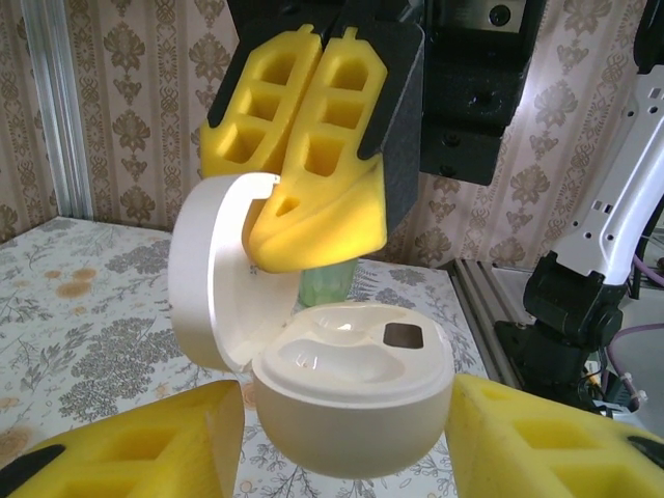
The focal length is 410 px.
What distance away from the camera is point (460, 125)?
0.141m

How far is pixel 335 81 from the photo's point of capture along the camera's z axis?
10.7cm

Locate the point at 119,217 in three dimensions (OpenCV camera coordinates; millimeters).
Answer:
(-419, -63, 781)

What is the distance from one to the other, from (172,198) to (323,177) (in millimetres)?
729

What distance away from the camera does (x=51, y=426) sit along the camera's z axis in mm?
342

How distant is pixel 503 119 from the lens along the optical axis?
133mm

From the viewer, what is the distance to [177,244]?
7.9 cm

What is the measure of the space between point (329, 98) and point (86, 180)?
80.1cm

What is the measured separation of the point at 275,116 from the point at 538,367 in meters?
0.460

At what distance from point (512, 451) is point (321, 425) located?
28 mm

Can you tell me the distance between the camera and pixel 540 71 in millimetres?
626

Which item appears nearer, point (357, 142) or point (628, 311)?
point (357, 142)

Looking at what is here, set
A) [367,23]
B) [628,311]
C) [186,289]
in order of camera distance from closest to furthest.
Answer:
1. [186,289]
2. [367,23]
3. [628,311]

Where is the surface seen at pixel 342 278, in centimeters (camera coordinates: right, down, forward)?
(1.0, 3.8, 53.0)

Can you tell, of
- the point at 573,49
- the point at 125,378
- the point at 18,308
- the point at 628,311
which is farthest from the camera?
the point at 628,311

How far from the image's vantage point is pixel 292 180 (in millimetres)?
98

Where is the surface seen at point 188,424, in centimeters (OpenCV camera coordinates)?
(-2.5, 2.9, 6.7)

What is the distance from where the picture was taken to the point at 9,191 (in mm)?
631

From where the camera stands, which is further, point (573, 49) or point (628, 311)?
point (628, 311)

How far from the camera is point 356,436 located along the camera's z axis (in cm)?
6.3

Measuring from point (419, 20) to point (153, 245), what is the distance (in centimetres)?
64.5

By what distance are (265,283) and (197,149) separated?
0.680 metres
